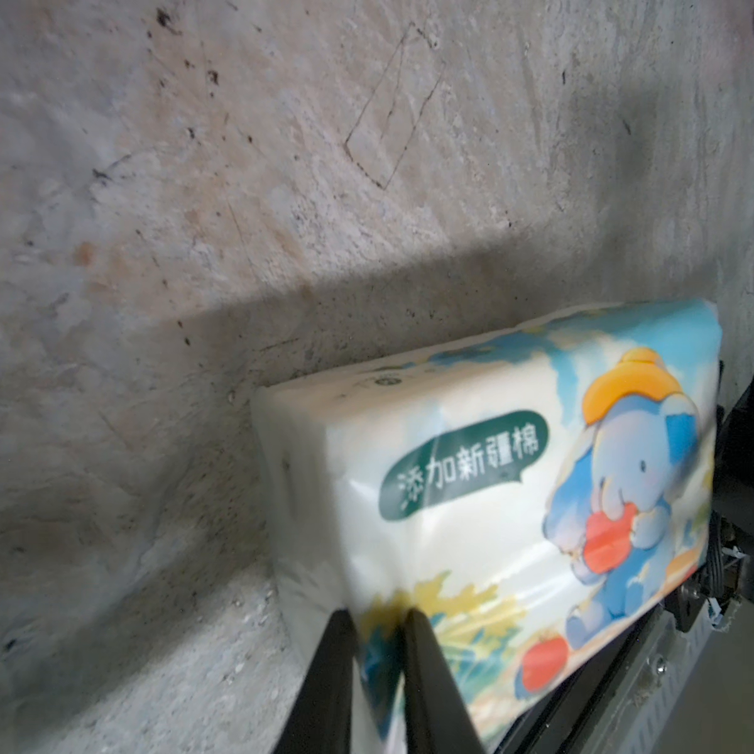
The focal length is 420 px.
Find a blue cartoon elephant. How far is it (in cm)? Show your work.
Pixel: (608, 509)
Opposite edges: (580, 646), (657, 355)
Apparent span = sqrt((657 - 580)^2 + (646 - 355)^2) = 301 px
True span: about 8.0 cm
Depth = focal length * true span / apparent span = 420 * 8.0 / 301 = 11.2 cm
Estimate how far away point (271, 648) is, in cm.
12.6
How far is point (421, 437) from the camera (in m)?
0.087
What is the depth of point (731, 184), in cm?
31.6
